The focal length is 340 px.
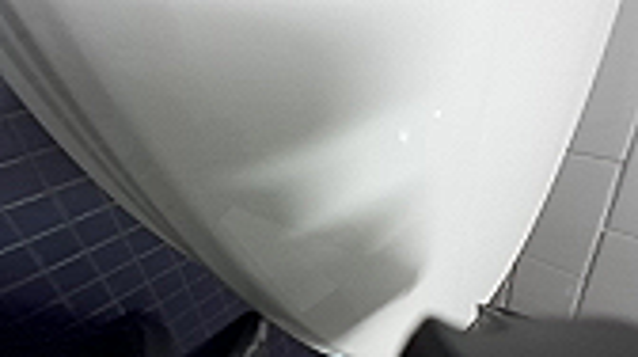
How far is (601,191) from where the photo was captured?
1.160 feet

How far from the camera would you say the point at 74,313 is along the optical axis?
0.498 m

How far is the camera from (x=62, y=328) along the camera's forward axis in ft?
1.619

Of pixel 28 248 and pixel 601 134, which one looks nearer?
pixel 601 134

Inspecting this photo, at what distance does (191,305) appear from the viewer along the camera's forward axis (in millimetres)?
633

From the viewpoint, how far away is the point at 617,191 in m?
0.345

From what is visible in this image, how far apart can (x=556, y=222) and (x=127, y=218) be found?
57.8 cm

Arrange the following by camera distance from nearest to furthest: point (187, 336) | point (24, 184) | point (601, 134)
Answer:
point (601, 134), point (24, 184), point (187, 336)

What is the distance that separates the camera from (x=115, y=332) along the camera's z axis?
522 mm

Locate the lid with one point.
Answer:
(313, 131)

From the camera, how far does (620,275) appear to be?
0.372 m

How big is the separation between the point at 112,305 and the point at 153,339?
0.100 metres

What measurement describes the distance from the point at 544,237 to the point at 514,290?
4.18 inches

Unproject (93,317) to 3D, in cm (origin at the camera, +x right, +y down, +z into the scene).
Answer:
(-34.0, 19.8, 51.9)

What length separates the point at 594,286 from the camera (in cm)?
39.9

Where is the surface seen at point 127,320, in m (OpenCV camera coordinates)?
(-0.297, 0.211, 0.537)

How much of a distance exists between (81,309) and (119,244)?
0.108 meters
